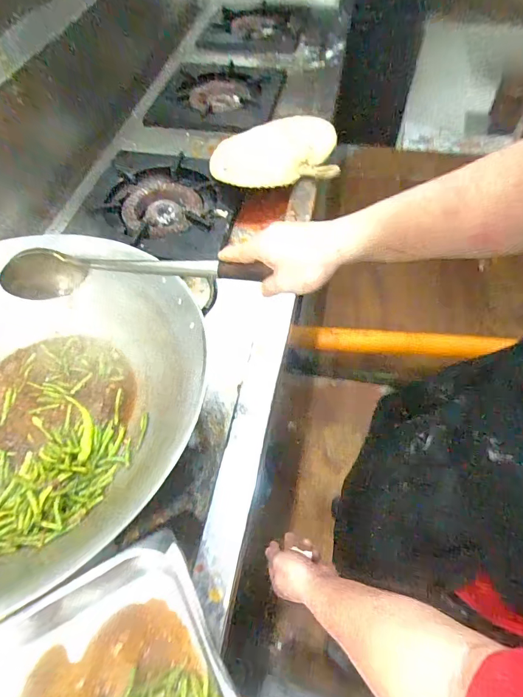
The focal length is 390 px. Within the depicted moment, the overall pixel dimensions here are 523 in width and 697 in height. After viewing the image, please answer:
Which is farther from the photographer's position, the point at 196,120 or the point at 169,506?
the point at 196,120

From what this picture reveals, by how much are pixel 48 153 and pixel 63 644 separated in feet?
3.876

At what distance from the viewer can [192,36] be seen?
4.870 ft

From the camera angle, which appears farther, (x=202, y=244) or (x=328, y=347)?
(x=328, y=347)

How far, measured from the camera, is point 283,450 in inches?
53.79

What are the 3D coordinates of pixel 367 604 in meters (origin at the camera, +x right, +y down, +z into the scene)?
(0.109, 0.265, 0.405)

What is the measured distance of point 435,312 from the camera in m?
1.968

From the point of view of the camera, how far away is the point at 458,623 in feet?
1.107

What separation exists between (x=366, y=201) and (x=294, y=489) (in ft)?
2.996

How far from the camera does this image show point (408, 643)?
1.109 ft

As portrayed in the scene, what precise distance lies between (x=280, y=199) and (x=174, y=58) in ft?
2.773

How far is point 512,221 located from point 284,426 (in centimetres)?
116.0

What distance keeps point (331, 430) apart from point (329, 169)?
2.903 feet

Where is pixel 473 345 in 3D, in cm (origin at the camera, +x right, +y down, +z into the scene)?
(72.4, -0.9, 133.5)

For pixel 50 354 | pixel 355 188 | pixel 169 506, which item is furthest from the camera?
pixel 355 188

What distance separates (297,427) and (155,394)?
90.0cm

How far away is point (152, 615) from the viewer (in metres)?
0.494

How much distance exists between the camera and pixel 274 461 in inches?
52.82

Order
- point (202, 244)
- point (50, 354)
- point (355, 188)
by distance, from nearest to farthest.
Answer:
point (50, 354), point (202, 244), point (355, 188)

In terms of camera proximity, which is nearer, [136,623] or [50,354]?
[136,623]

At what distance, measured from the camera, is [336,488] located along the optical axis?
1.307 m

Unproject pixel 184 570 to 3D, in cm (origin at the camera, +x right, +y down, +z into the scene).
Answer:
(-9.5, 27.5, 48.4)

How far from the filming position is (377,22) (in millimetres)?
760
